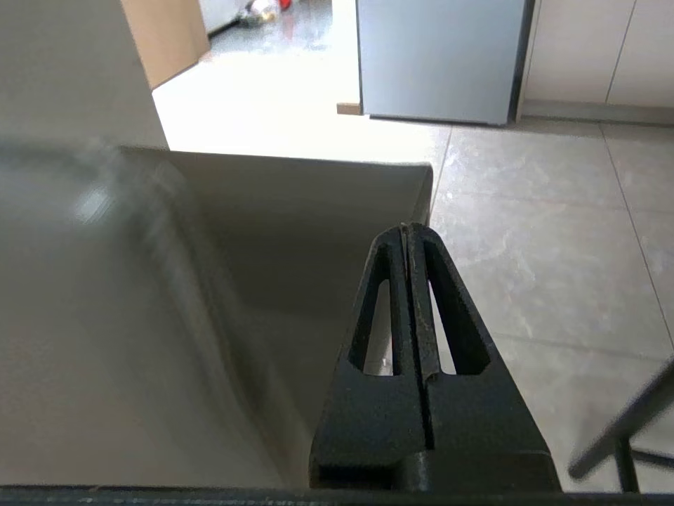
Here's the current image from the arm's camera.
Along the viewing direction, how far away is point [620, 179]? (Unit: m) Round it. approx. 1.48 meters
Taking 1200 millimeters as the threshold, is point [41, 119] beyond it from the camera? no
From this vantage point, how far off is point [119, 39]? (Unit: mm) approx. 788 millimeters
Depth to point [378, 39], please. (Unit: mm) approx. 1849 millimeters
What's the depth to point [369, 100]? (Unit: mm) approx. 2031 millimeters
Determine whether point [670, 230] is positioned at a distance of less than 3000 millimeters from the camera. yes
